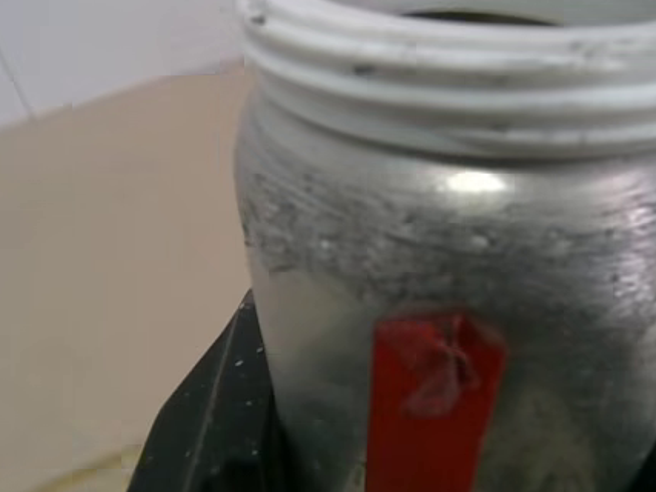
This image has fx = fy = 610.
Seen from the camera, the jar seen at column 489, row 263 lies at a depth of 2.0 in.
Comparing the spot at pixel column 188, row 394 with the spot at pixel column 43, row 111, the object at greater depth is the spot at pixel column 43, row 111.
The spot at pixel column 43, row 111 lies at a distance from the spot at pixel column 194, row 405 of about 20.2 in.
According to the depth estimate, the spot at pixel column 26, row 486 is 7.7 in from the camera.
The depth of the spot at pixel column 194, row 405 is 2.6 in.
